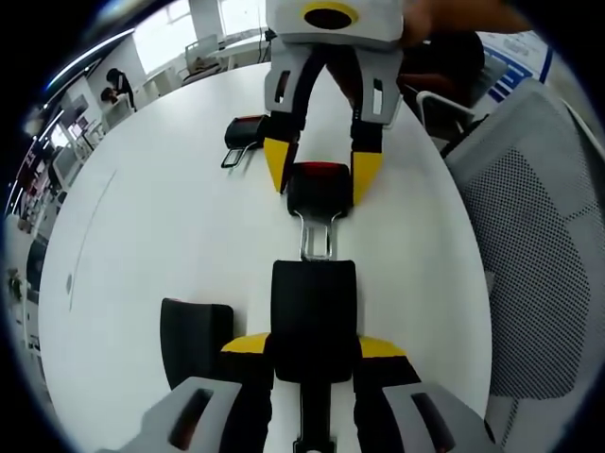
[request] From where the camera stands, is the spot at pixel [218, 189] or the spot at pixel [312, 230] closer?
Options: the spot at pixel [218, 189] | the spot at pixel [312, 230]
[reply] the spot at pixel [312, 230]
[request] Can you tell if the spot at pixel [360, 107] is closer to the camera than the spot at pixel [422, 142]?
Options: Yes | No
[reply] Yes
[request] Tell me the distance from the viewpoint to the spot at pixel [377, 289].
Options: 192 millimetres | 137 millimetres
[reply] 137 millimetres
